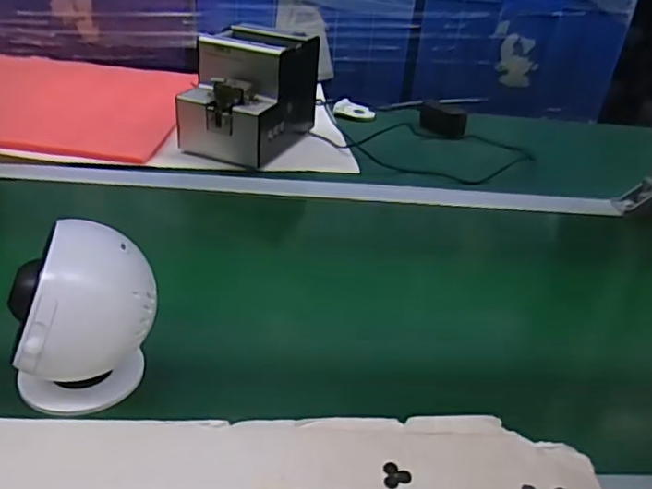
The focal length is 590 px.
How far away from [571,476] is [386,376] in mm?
908

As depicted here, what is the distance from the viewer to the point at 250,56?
0.769 m

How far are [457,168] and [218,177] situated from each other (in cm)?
34.6

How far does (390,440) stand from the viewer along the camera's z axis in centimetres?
40.7

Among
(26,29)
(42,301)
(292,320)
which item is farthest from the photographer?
(292,320)

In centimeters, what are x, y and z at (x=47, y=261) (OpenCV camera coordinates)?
(-17.1, 1.0, 36.5)

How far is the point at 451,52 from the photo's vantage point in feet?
3.751

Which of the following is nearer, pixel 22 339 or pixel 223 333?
pixel 22 339

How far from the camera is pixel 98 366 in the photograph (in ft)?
1.281

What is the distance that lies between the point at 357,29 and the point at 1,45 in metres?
0.649

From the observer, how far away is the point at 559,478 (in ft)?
1.300

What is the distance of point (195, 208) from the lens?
3.879ft

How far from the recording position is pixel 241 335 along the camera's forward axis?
1.213 meters

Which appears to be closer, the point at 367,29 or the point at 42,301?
the point at 42,301

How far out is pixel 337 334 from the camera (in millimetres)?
1283

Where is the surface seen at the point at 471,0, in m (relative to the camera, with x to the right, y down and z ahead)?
(0.268, -0.451, 1.097)

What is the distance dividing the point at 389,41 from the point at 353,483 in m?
0.922

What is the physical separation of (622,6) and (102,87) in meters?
0.953

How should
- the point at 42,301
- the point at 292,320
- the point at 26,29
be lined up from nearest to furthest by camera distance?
the point at 42,301
the point at 26,29
the point at 292,320

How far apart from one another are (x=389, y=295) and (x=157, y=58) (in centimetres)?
67.1

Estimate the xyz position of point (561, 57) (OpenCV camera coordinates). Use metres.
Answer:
(0.465, -0.370, 1.175)

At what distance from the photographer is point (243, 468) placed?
1.245 ft
